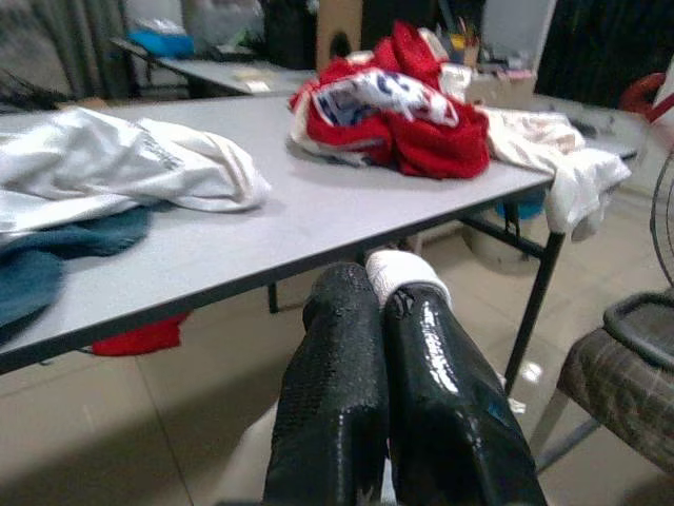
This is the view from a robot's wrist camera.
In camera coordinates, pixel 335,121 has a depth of 60.3 centimeters.
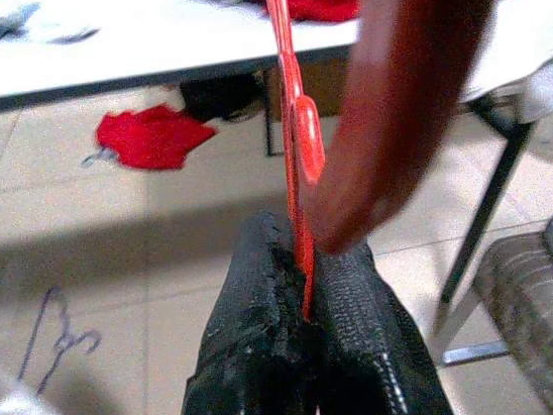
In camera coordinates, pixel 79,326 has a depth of 98.7 centimeters.
